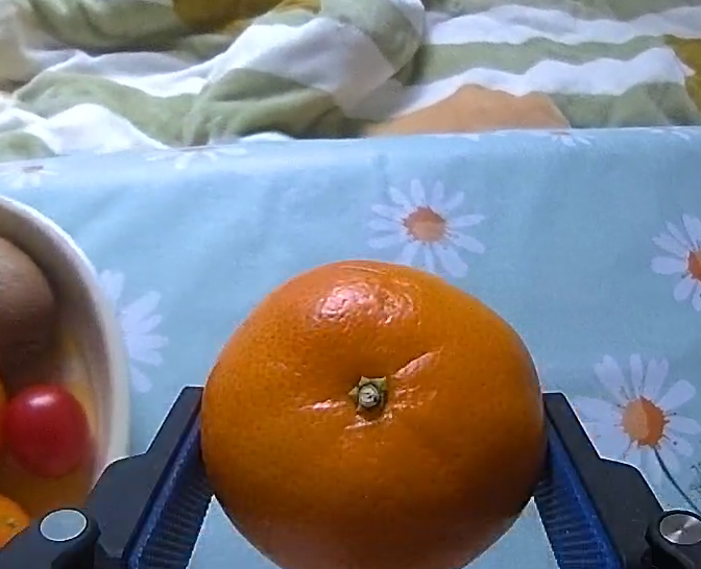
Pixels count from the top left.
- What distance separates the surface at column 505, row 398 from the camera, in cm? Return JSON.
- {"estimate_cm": 9.4}
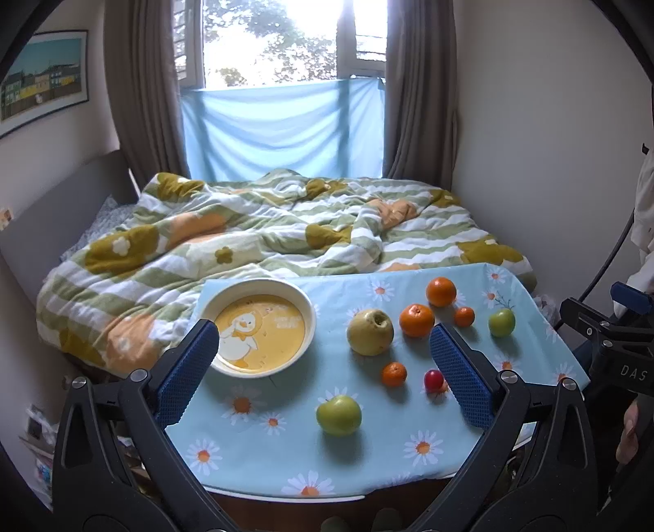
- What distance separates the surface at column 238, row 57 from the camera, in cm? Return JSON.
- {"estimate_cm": 115.2}
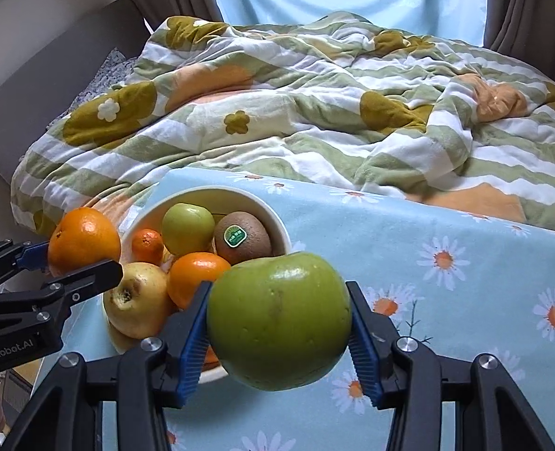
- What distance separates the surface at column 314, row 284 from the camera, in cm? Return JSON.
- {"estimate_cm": 9.0}
